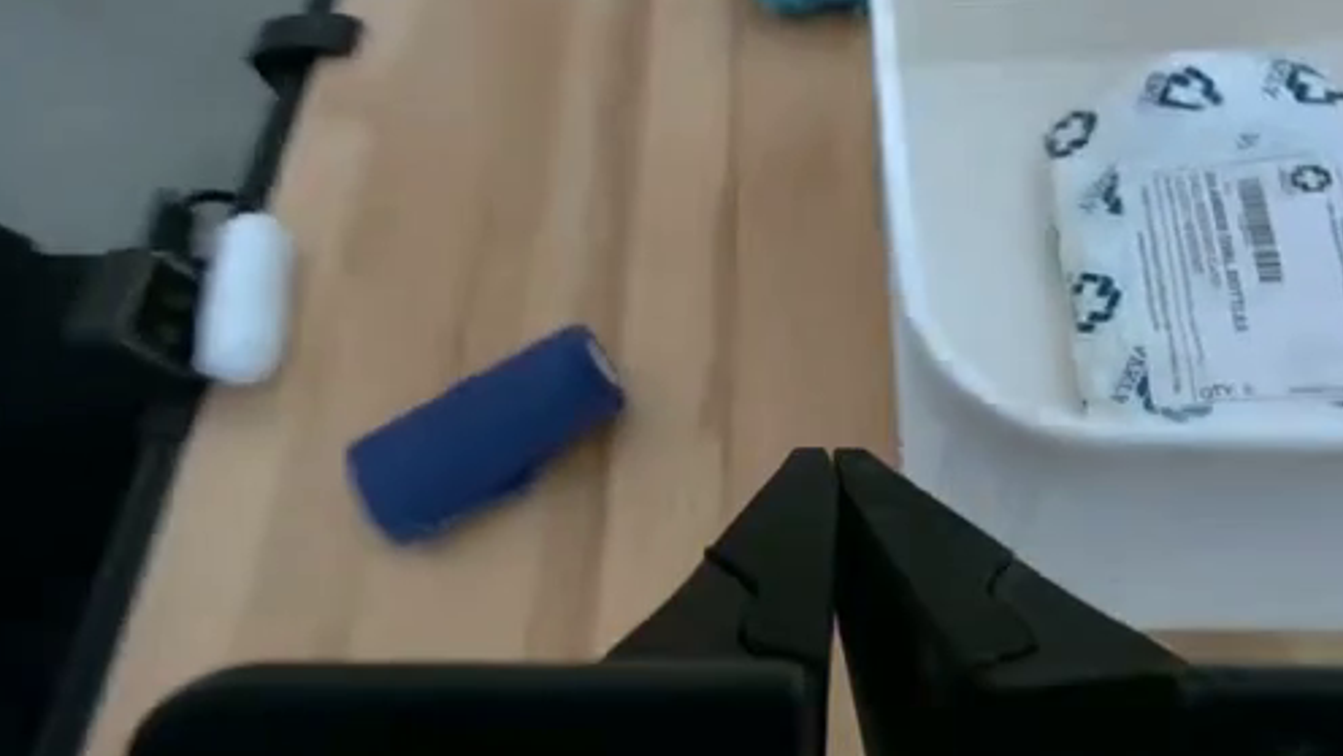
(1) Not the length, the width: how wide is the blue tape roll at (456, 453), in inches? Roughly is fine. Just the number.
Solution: 2
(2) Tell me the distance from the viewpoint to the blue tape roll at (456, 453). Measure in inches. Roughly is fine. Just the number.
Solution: 13
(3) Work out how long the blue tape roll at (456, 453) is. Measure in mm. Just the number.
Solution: 107
